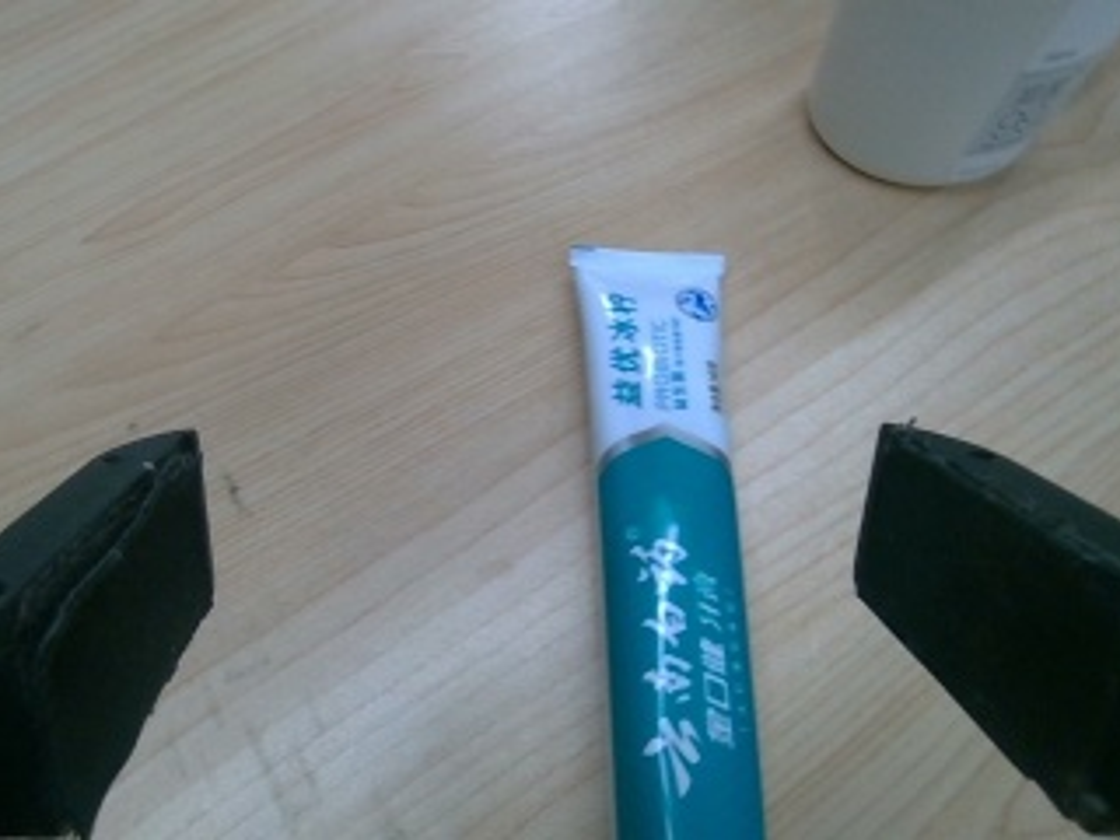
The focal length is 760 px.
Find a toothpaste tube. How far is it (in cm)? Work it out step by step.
Location: (666, 526)
Edge pixels: (602, 547), (741, 537)
Apparent size = √((741 − 602)² + (547 − 537)²) = 139 px
Real size ≈ 3.4 cm
Depth = focal length × real size / apparent size = 760 × 3.4 / 139 = 18.6 cm
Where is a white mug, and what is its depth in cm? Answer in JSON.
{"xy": [967, 82], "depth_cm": 20.1}
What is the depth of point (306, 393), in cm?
23.2
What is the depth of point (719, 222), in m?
0.24
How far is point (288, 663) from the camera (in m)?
0.20
